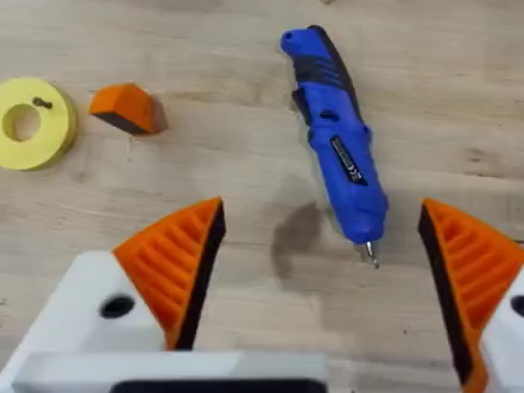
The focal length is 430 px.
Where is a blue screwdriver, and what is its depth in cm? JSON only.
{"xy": [324, 99], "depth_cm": 38.1}
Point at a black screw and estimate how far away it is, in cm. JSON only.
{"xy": [39, 102], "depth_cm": 39.8}
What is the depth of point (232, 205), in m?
0.411
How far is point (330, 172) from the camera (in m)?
0.375
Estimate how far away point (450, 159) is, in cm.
41.2
